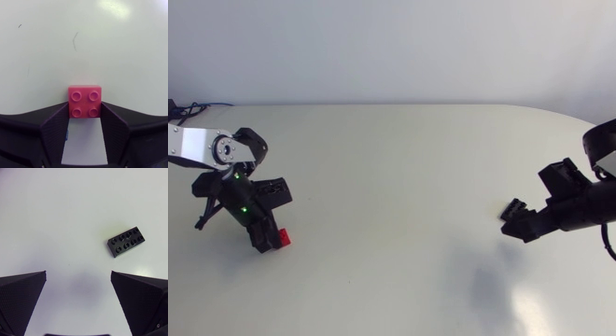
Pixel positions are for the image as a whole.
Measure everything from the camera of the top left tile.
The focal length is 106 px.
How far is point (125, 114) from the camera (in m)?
0.06
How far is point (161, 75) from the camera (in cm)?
12.4
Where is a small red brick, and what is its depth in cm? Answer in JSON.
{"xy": [85, 97], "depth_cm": 9.8}
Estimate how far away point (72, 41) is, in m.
0.12
